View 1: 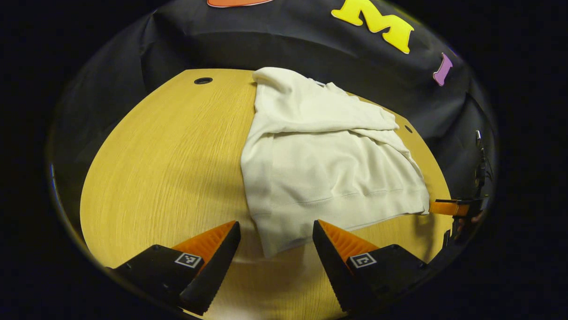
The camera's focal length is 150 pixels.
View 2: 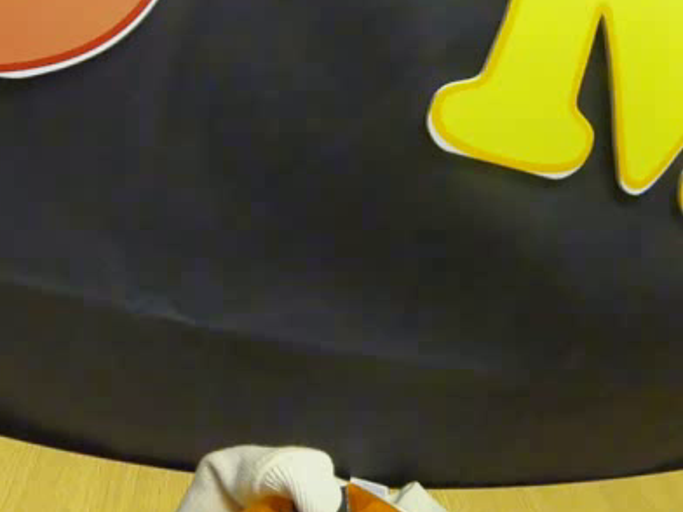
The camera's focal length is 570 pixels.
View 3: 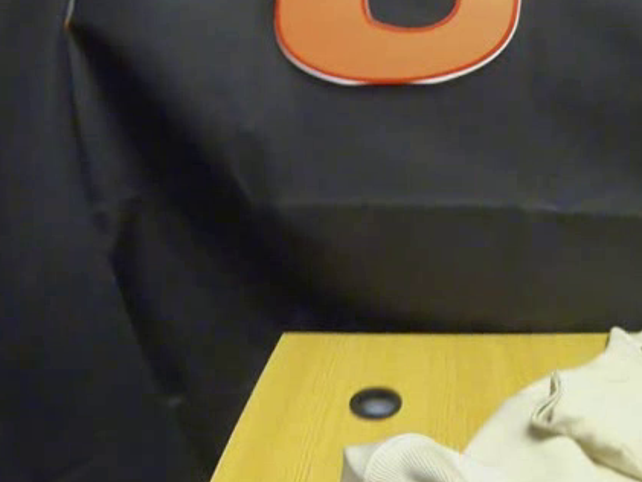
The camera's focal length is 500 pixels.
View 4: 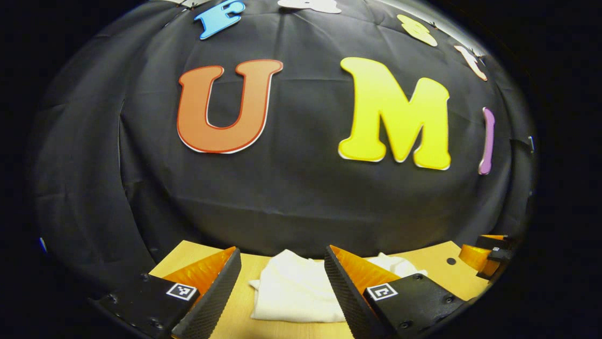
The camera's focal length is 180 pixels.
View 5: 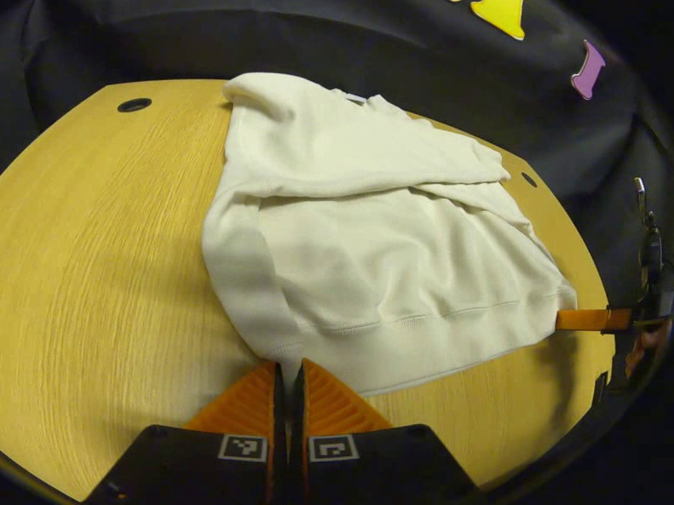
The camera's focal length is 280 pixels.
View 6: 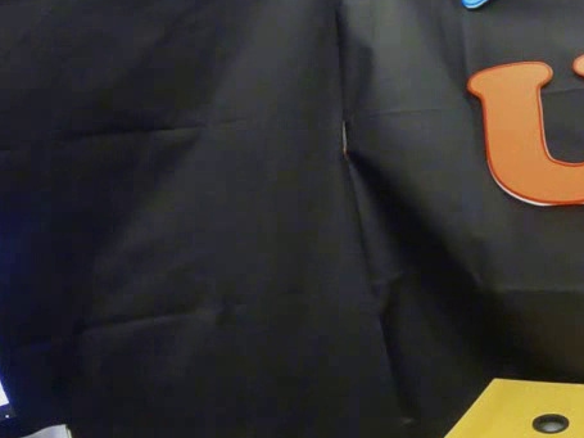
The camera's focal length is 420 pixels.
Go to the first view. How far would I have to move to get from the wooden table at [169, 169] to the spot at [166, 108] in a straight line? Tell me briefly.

17.8 cm or so.

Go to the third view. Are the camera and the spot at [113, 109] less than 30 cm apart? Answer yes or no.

no

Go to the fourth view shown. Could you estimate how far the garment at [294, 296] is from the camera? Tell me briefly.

Roughly 26.0 cm from the viewpoint.

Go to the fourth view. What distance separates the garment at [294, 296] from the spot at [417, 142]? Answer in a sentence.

They're about 47.9 cm apart.

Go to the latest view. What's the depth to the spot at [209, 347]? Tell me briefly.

About 64.4 cm.

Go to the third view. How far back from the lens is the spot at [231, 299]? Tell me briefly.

Looks like 62.7 cm.

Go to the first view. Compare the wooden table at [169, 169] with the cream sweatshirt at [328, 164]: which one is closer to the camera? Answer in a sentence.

The wooden table is in front.

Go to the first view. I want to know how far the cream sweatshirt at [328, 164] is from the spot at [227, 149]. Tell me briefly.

Somewhere around 14.1 cm.

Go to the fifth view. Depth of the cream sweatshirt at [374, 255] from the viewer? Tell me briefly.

About 19.7 cm from the camera.

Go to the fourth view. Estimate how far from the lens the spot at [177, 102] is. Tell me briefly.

Somewhere near 35.2 cm.

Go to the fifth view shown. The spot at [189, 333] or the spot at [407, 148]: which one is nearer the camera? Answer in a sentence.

The spot at [189, 333] is closer.

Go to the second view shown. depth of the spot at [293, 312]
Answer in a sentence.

The camera is 35.8 cm from the spot at [293, 312].

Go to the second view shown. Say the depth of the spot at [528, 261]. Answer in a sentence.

That's 35.8 cm.

